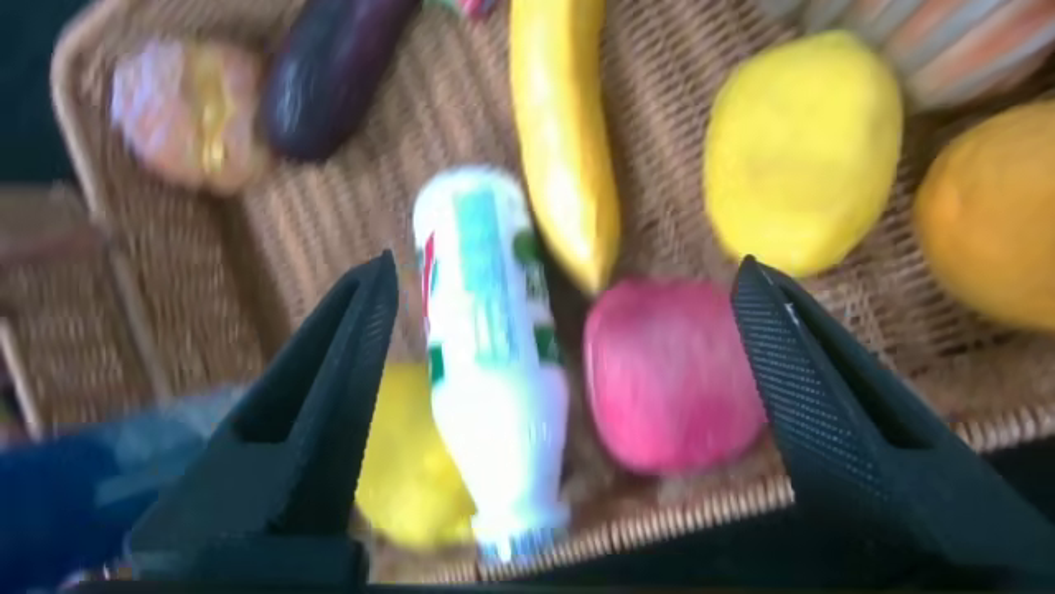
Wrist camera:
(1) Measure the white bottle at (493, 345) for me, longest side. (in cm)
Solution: 14.7 centimetres
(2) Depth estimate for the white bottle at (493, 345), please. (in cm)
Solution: 18.7 centimetres
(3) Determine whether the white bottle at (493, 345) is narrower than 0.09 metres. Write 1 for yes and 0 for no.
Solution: 1
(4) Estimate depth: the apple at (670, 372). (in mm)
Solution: 171 millimetres
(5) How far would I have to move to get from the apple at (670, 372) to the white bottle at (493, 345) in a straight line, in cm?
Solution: 6.0 centimetres
